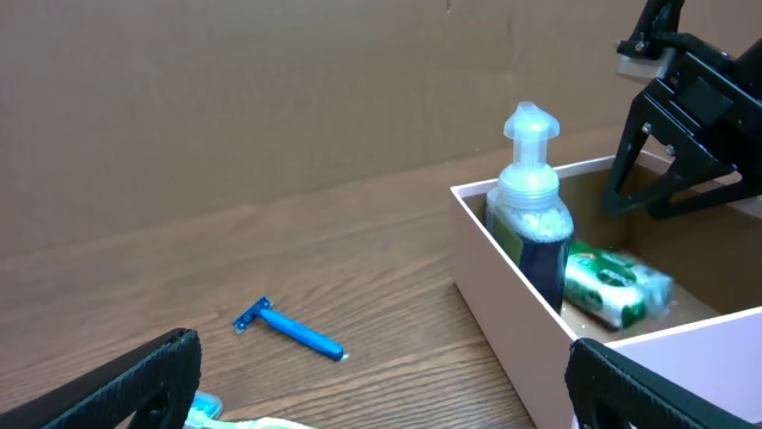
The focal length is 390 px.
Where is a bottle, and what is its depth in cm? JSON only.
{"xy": [530, 225], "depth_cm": 27.1}
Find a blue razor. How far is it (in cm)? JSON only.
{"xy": [329, 347], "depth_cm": 31.4}
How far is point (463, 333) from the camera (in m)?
0.322
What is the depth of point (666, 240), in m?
0.343
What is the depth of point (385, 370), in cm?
30.1
